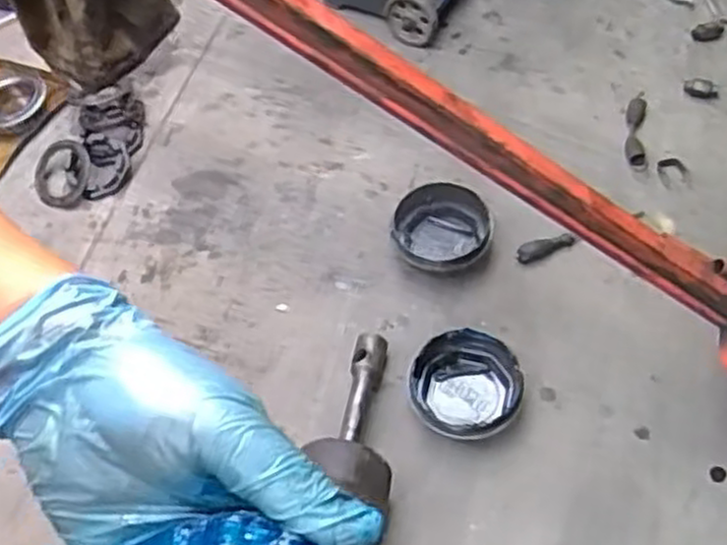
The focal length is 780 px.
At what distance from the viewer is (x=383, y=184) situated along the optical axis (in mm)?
1377

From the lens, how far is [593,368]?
1147mm

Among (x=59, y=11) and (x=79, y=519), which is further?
(x=59, y=11)

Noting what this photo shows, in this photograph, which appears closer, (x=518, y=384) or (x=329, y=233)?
(x=518, y=384)

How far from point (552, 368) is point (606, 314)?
4.88 inches

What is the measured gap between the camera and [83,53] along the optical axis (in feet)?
2.89

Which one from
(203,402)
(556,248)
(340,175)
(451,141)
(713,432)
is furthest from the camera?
(340,175)

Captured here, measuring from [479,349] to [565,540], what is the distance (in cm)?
28.8

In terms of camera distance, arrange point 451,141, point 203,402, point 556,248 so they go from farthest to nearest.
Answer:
point 556,248 → point 451,141 → point 203,402

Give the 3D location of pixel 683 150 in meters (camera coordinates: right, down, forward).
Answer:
(0.585, -0.224, 1.406)

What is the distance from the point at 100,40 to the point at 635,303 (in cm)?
83.1

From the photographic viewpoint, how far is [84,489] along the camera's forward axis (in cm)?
26.9

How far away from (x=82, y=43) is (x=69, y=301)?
2.198 feet

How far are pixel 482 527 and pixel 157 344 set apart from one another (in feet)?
2.85

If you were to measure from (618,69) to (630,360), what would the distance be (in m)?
0.65

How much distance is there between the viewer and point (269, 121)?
58.92 inches

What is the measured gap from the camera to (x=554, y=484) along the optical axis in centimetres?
107.6

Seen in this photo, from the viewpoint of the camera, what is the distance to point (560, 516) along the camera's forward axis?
105.2 cm

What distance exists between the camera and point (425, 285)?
4.116 feet

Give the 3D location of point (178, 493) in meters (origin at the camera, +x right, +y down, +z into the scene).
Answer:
(-0.063, 0.075, 0.267)

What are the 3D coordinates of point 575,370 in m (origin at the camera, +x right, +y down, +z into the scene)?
(0.317, 0.146, 1.151)

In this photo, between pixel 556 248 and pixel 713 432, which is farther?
pixel 556 248

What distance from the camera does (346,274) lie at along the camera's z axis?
4.235ft
